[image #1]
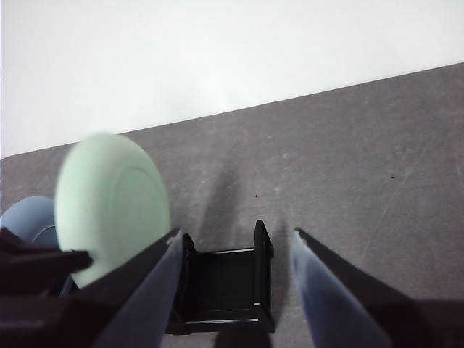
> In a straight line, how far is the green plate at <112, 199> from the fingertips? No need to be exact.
0.22 meters.
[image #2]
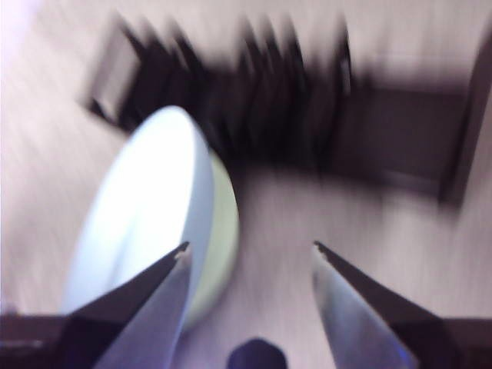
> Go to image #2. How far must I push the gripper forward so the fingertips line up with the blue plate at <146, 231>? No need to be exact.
0.13 meters.
